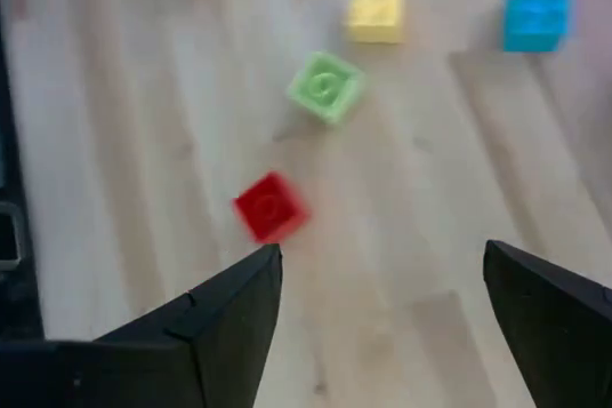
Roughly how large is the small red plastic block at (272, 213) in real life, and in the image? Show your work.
Actual span ~ 3.5 cm
Opposite edges: (252, 186), (288, 234)
Span in the image = sqrt((288 - 252)**2 + (234 - 186)**2) = 60 px
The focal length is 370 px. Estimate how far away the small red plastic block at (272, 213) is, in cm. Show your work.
Depth = focal length * actual span / span in the image = 370 * 3.5 / 60 = 21.6 cm
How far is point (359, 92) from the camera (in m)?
0.237
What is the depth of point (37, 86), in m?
0.292
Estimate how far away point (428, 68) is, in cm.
23.2
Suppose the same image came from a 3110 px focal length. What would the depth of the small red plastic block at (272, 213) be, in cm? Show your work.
Depth = focal length * actual span / span in the image = 3110 * 3.5 / 60 = 181.4 cm
